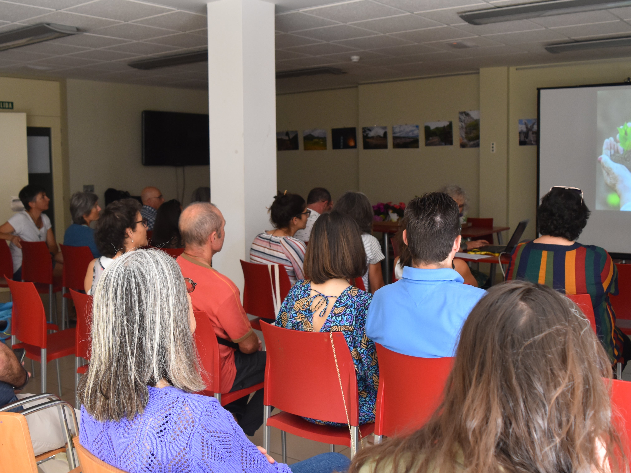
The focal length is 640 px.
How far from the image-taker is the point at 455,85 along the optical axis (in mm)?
8933

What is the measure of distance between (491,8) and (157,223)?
308 cm

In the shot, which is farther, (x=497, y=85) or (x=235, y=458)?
(x=497, y=85)

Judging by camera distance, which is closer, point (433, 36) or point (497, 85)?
point (433, 36)

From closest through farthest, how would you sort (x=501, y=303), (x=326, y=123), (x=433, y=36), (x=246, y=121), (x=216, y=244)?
(x=501, y=303) < (x=216, y=244) < (x=246, y=121) < (x=433, y=36) < (x=326, y=123)

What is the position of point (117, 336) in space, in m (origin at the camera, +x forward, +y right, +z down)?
(1.44, -0.44, 0.22)

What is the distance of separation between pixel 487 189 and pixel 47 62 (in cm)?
575

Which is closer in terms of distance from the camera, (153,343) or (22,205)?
(153,343)

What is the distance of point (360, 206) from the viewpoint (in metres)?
4.36

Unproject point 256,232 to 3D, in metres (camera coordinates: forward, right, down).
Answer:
(4.95, -0.46, -0.03)

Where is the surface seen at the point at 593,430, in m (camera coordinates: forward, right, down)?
(1.01, 0.43, 0.30)

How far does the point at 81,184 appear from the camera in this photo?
9.22 metres

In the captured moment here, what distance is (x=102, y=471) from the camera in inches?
53.3

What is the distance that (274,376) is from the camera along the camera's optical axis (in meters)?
2.57

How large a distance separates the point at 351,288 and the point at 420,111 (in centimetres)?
710

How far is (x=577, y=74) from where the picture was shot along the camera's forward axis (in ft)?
26.1

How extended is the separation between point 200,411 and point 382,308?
40.3 inches

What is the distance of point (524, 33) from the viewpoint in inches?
238

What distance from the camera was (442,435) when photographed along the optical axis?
3.49ft

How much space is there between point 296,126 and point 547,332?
10136 millimetres

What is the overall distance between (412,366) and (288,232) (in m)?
2.41

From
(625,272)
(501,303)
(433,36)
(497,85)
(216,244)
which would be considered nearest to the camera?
(501,303)

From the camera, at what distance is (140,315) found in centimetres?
144
